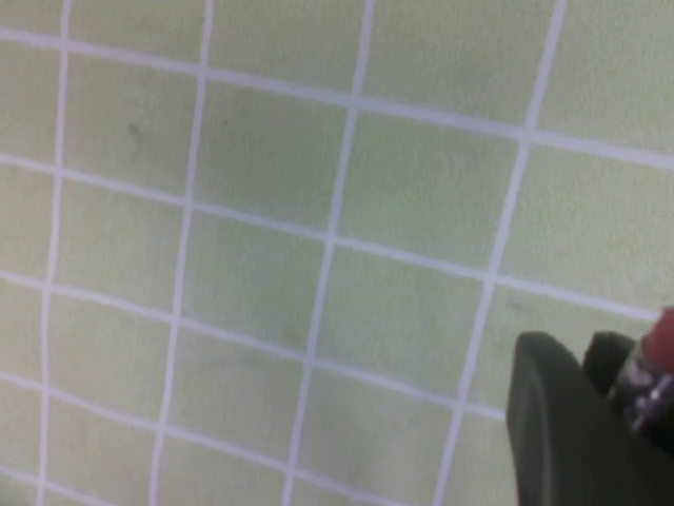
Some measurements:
In camera coordinates, the point at (425, 294) has a depth of nineteen centimetres.
The distance from the camera to the point at (161, 195) is twenty-one centimetres.
Depth comparison of the point at (648, 219) and the point at (352, 477): the farther is the point at (352, 477).
Looking at the point at (589, 110) and the point at (295, 199), the camera sits closer to the point at (589, 110).
